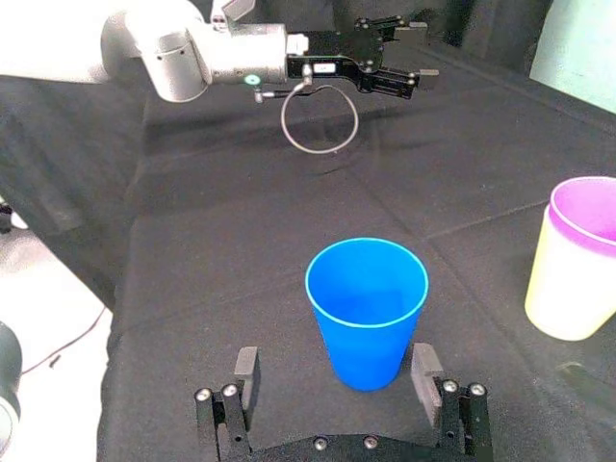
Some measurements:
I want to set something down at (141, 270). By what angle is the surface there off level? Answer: Approximately 0°.
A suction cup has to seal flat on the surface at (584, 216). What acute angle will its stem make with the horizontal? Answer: Approximately 12°.
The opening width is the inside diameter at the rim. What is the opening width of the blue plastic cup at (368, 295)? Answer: Approximately 6.0 centimeters.
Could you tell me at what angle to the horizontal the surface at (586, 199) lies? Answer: Approximately 76°.
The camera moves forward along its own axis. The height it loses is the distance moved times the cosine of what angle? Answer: Approximately 50°.
